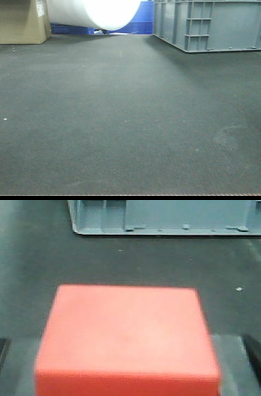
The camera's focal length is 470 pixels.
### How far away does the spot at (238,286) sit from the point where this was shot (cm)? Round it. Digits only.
67

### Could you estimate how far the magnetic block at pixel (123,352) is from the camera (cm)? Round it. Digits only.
9

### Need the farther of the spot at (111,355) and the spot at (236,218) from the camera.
spot at (236,218)

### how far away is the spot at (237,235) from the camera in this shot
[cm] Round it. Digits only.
83

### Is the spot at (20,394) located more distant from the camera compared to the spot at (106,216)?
No

